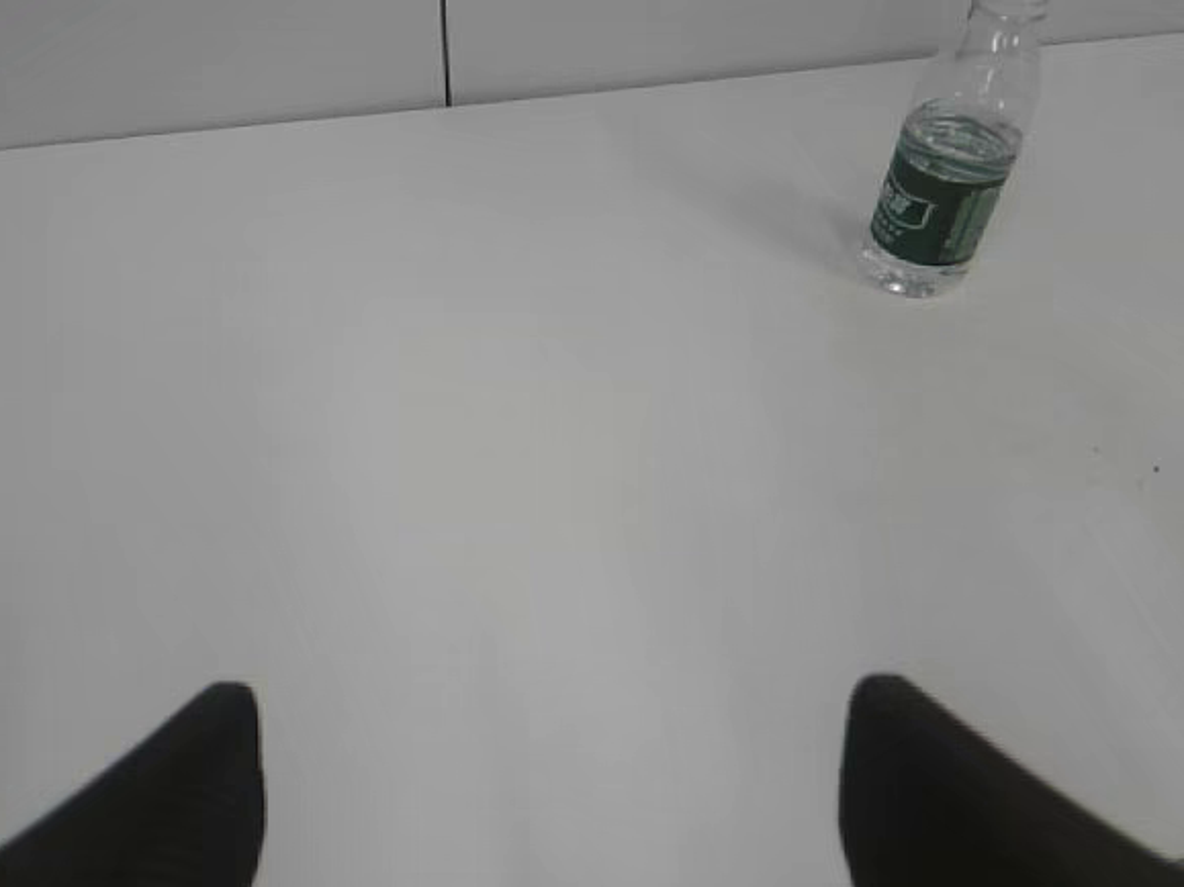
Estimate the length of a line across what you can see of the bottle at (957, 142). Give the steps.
Actual span ≈ 5.8 cm
Edges: (904, 122), (1013, 163)
Span in pixels = √((1013 − 904)² + (163 − 122)²) = 116 px
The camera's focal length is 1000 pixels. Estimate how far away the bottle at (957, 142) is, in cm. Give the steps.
Distance = focal length × actual span ÷ span in pixels = 1000 × 5.8 ÷ 116 = 50.0 cm
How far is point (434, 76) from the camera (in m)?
0.714
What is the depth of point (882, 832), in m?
0.107
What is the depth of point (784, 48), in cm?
74.4
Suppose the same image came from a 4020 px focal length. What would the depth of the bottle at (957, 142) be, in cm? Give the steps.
Distance = focal length × actual span ÷ span in pixels = 4020 × 5.8 ÷ 116 = 201.0 cm
